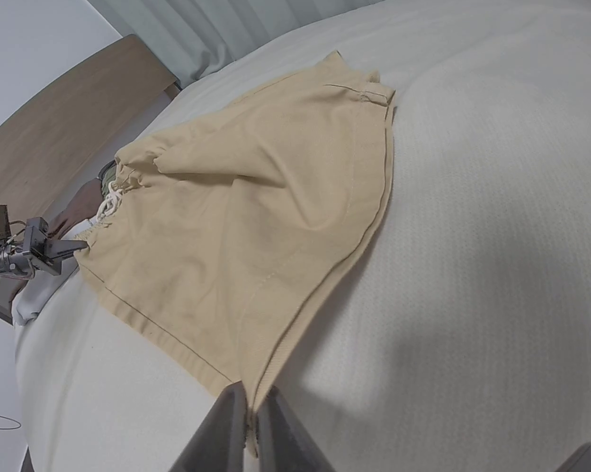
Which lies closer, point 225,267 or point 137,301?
point 225,267

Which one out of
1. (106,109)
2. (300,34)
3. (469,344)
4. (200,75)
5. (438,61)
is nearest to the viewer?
(469,344)

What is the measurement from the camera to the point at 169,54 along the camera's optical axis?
1.039 m

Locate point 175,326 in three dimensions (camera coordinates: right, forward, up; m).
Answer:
(-0.077, 0.142, -0.060)

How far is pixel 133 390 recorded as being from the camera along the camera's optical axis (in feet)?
0.395

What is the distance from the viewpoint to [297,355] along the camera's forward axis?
0.327ft

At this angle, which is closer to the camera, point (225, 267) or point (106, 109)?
point (225, 267)

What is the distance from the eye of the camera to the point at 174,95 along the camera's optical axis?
1205 millimetres

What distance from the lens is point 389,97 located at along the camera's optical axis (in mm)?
178

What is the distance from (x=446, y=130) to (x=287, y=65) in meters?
0.452

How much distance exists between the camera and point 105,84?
0.862 metres

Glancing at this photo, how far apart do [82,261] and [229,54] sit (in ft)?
4.144

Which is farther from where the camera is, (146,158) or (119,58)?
(119,58)

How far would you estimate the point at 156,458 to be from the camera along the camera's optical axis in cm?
8.6

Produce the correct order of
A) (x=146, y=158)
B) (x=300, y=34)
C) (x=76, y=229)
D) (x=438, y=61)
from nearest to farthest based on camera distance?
1. (x=438, y=61)
2. (x=146, y=158)
3. (x=76, y=229)
4. (x=300, y=34)

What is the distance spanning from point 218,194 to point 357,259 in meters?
0.146

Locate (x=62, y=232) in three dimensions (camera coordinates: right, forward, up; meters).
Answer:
(-0.512, 0.397, 0.019)

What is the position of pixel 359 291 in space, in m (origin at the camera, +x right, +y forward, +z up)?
(0.029, 0.108, -0.024)

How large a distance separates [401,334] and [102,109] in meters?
1.359

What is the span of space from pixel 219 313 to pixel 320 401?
3.01 inches

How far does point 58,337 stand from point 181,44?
142.1 cm

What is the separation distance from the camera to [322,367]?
0.308 feet

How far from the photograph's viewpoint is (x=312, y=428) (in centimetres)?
7.9
